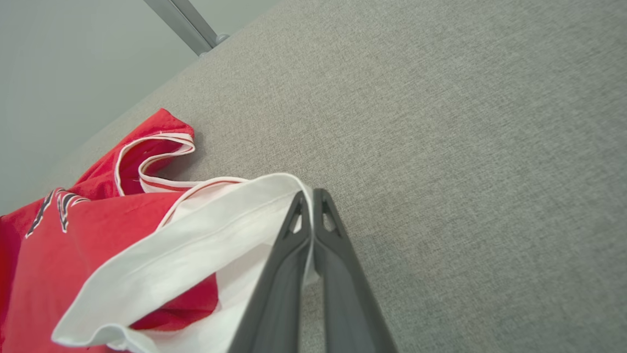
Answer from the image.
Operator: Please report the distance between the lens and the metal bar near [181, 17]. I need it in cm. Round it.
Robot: 54cm
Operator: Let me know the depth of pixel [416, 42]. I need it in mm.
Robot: 194mm
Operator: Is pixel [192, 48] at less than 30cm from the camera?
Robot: no
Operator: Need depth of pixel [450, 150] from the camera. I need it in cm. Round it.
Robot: 15cm
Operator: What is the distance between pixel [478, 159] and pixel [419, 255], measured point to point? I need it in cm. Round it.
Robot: 6cm
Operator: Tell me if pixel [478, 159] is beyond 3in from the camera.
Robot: yes
